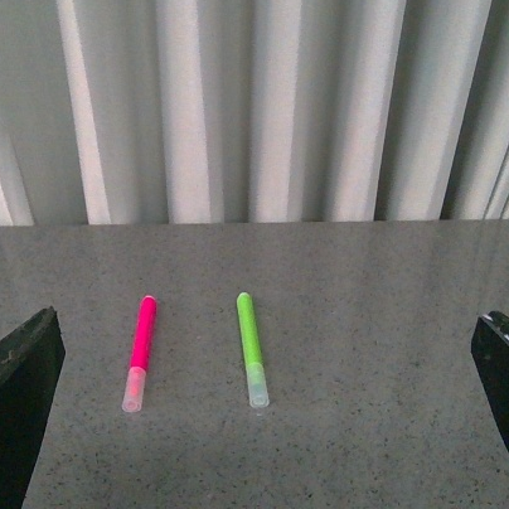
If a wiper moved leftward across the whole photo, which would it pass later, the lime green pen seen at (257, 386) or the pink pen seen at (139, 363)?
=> the pink pen
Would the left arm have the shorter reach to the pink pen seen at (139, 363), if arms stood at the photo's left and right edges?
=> yes
